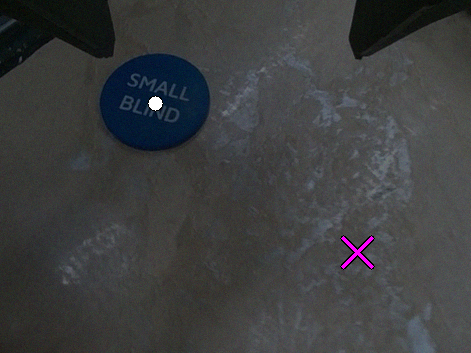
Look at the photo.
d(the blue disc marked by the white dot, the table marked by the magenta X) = 10.6 cm.
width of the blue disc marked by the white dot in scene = 4.9 cm.
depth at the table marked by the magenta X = 17.1 cm.
